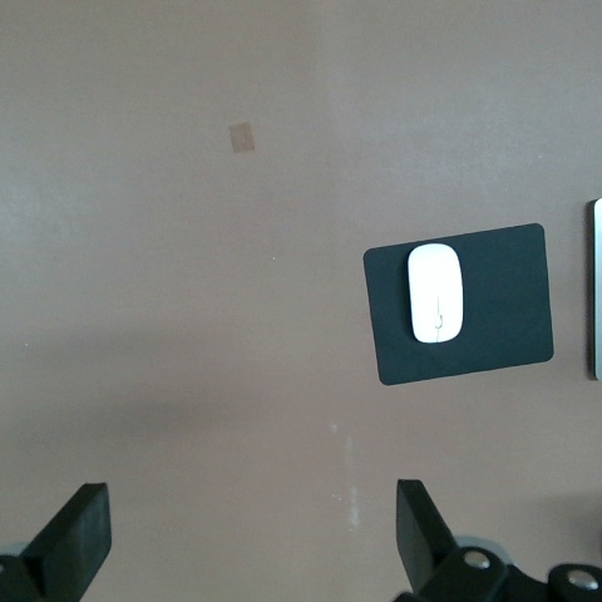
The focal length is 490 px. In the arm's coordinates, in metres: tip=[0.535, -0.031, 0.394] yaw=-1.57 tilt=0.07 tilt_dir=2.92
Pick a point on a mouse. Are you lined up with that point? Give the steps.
Mouse: at (434, 264)
Where the gripper would land: (282, 305)
Gap right in the image ≈ 0.171 m
Gap up in the image ≈ 0.045 m
Image right, in the arm's axes = (cos(yaw), sin(yaw)) = (cos(-1.57), sin(-1.57)) = (0.001, -1.000)
Image up, in the arm's axes = (-sin(yaw), cos(yaw)) = (1.000, 0.001)
Move = gap right × image right + gap up × image up = 0.171 × (0.001, -1.000) + 0.045 × (1.000, 0.001) = (0.045, -0.171) m
New position = tip + move = (0.535, -0.031) + (0.045, -0.171) = (0.580, -0.202) m
Length of the move = √(0.045² + (-0.171)²) = 0.177 m
Lined up (within 0.02 m)? 0.177 ≥ 0.02, so no
